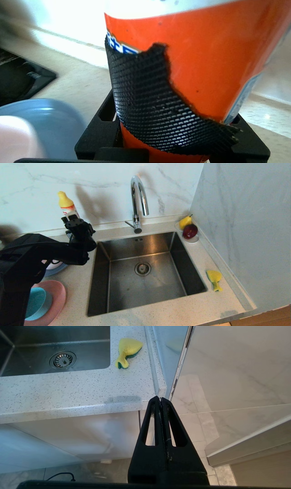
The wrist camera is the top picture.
(1) Where along the depth axis is the point at (x=267, y=124), counting from the camera? A rough figure will do.
Solution: 195 mm, roughly.
(2) From the camera, how far is the point at (x=97, y=129)? A rough figure will do.
Solution: The camera is 84 mm from the point at (x=97, y=129).
(3) Range to the point at (x=288, y=45)? A rough figure will do.
Solution: It's roughly 140 mm from the lens.
(4) please estimate depth for the point at (x=11, y=112)
A rough figure will do.
Solution: The camera is 226 mm from the point at (x=11, y=112).
(5) If I'm looking through this camera, how far away is the point at (x=104, y=78)? A rough figure will do.
Solution: That's 295 mm.
(6) depth from camera for the point at (x=46, y=23)
A rough figure will do.
Solution: 305 mm from the camera.
(7) Distance of the point at (x=63, y=69) from camera < 200 mm? Answer yes or no.
Solution: no
(8) How much is the distance from the point at (x=11, y=112) to the point at (x=63, y=69)? A rough figure will do.
Solution: I get 117 mm.
